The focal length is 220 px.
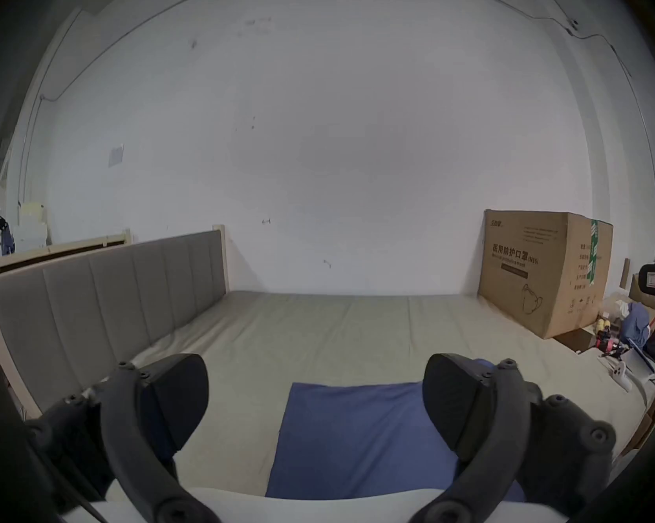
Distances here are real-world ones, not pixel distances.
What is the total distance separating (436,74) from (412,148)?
571 millimetres

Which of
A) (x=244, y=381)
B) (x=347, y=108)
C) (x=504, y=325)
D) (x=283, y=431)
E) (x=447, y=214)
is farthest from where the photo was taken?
(x=447, y=214)

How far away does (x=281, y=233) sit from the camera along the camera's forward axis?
46.25 inches

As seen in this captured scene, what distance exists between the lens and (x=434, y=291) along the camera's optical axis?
119.7 cm

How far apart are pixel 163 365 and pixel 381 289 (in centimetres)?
120.7

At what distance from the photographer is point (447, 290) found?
1.192m

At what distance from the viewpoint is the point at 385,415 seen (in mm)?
413

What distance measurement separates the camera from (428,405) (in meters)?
0.083

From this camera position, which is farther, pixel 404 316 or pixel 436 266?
pixel 436 266

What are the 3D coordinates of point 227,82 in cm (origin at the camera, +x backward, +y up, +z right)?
(-99.1, 111.5, -60.9)

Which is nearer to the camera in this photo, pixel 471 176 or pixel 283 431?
pixel 283 431

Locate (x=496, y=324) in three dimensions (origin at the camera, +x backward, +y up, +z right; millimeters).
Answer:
(-765, -280, 736)

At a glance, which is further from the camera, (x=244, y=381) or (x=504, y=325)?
(x=504, y=325)

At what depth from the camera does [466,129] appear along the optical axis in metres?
0.979

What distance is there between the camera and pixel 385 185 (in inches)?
42.99

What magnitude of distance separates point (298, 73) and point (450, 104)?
0.906m

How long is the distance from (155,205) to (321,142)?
116.9 cm

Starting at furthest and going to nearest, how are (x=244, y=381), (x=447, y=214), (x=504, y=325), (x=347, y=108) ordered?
(x=447, y=214) → (x=347, y=108) → (x=504, y=325) → (x=244, y=381)

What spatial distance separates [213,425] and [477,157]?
1608 millimetres

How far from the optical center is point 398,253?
1163mm

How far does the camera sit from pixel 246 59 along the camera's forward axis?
3.111 ft

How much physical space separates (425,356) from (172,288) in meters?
0.945

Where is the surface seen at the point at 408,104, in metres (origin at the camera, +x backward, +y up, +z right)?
(-0.979, 0.864, 0.462)
